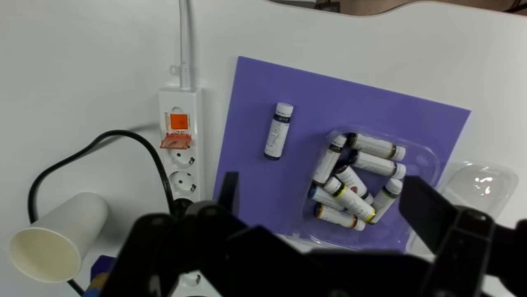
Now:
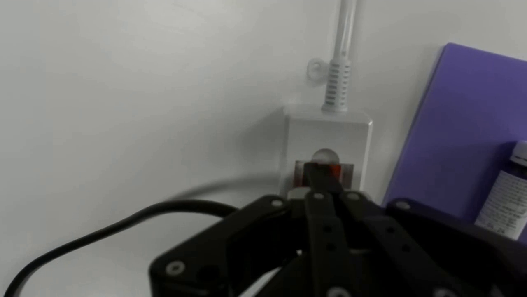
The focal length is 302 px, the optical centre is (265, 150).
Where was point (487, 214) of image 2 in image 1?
[267, 138]
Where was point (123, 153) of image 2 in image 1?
[86, 110]
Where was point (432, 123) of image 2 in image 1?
[239, 94]
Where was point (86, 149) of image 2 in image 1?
[67, 108]
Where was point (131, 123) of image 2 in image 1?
[89, 95]
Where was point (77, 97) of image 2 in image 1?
[60, 81]
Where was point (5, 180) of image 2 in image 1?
[24, 126]
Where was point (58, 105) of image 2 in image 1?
[50, 86]
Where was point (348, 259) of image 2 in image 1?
on the gripper
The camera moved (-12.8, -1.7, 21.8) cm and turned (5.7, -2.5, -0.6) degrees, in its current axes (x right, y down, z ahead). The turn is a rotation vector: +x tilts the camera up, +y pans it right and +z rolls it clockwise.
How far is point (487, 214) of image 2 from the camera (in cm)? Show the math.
Match in image 1: (267, 138)
Lens distortion: small
Without the rotation = (267, 138) rotated by (-5.7, 2.5, 0.6) degrees = (280, 168)
Parallax in x = 280 - 487 = -207 px
Pixels from centre = 280 - 265 = 15 px
Depth = (focal length * move right - pixels from centre * move ahead) / parallax = (302 * (-12.8) - 15 * 21.8) / (-207) = (-3865.6 - 327) / (-207) = -4192.6 / (-207) = 20.3 cm
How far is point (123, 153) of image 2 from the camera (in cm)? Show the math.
Match in image 1: (86, 110)
Lens distortion: small
Without the rotation = (86, 110) rotated by (-5.7, 2.5, 0.6) degrees = (105, 139)
Parallax in x = 105 - 123 = -18 px
Pixels from centre = 105 - 265 = -160 px
Depth = (focal length * move right - pixels from centre * move ahead) / parallax = (302 * (-12.8) - (-160) * 21.8) / (-18) = (-3865.6 - (-3488)) / (-18) = -377.6 / (-18) = 21.0 cm
